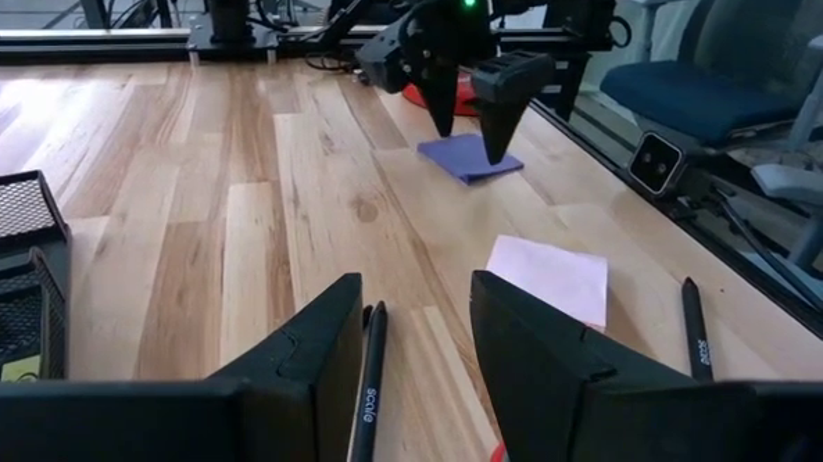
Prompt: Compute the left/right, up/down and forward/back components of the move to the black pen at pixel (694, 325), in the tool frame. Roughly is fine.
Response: Right 7 in, down 4 in, forward 6 in

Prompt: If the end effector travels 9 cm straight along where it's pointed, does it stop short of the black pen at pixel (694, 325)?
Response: Yes

